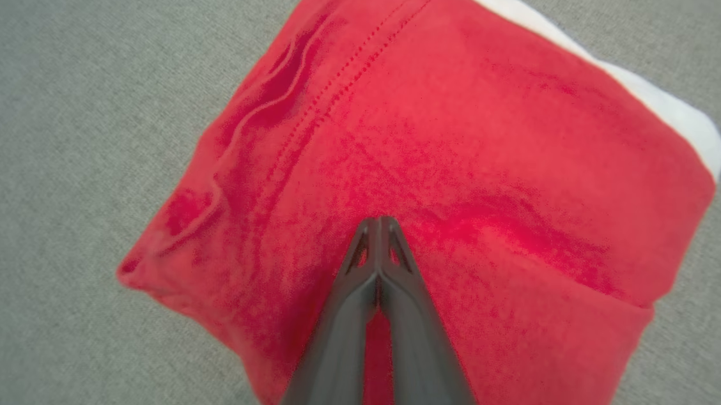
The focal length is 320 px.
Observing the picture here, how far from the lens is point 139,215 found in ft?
0.480

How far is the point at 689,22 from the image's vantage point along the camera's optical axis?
16.3 centimetres

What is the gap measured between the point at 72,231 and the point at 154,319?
63 millimetres

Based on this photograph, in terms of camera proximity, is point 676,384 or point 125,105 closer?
point 676,384

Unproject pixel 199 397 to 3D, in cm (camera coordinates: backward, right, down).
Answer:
(-12.8, -6.6, 8.0)

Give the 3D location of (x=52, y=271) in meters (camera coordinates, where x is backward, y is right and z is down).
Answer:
(-0.147, -0.147, 0.033)

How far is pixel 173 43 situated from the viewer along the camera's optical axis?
168 millimetres

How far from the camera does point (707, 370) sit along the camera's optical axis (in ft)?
0.372

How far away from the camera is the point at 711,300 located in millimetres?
120

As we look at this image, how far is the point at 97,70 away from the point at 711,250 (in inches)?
12.17

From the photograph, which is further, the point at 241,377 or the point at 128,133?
the point at 128,133

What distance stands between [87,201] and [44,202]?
2.6cm

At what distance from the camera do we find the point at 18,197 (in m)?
0.157

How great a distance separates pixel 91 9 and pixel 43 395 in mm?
210

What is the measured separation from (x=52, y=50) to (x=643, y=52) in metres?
0.326

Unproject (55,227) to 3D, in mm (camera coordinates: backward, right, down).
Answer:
(-151, -149, 12)

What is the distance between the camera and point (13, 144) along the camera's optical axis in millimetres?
163

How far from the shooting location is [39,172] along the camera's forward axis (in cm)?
15.8

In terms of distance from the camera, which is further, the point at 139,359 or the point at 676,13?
the point at 676,13

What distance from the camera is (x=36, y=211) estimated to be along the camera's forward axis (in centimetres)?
15.4

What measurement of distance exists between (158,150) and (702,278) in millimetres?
248
